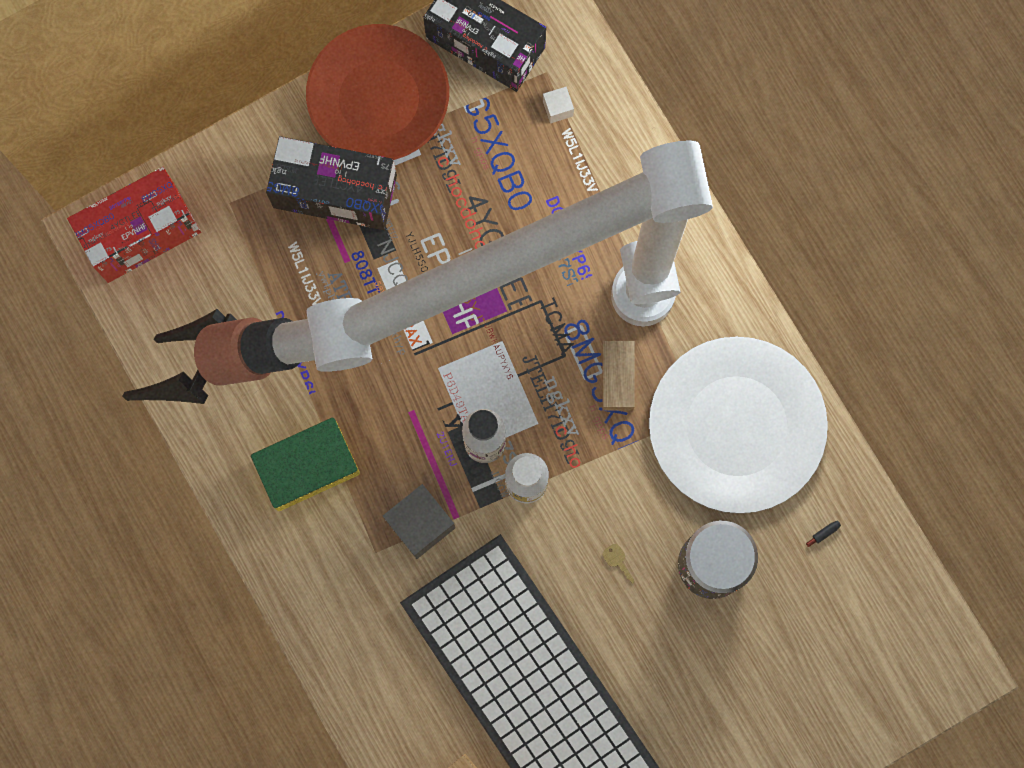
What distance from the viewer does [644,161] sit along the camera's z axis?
1.709 meters

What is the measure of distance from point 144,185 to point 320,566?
1.474 feet

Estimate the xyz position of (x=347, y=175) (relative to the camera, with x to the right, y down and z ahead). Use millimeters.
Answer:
(-177, -224, 2133)

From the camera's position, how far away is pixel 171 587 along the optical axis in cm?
305.5

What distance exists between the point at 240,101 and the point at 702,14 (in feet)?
3.053

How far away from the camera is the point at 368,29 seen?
220.7 centimetres

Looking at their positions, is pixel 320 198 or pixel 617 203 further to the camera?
pixel 320 198

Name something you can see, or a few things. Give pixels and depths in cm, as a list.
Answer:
- can [718, 560]: 202.2 cm

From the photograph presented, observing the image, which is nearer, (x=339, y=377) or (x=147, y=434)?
(x=339, y=377)

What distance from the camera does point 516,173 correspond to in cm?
220.4

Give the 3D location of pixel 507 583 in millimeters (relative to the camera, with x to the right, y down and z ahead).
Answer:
(-5, 212, 2111)

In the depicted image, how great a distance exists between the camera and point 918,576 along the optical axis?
2.129 metres

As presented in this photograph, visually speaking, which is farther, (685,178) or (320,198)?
(320,198)

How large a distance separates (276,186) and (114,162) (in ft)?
1.633

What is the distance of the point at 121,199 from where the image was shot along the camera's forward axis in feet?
6.949

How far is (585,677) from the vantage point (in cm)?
209.5

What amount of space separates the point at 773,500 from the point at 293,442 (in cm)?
51.7

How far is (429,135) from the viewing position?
2.186 m
